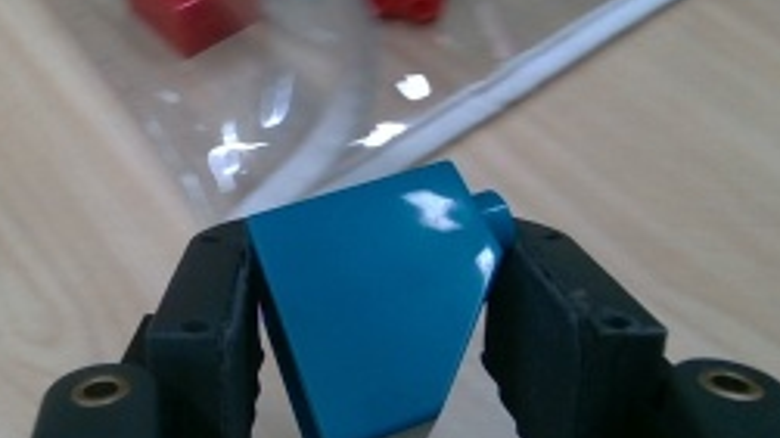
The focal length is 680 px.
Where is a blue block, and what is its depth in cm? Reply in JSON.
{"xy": [377, 253], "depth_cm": 8.8}
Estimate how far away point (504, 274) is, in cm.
9.1
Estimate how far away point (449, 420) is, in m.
0.152
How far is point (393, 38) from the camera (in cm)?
22.0
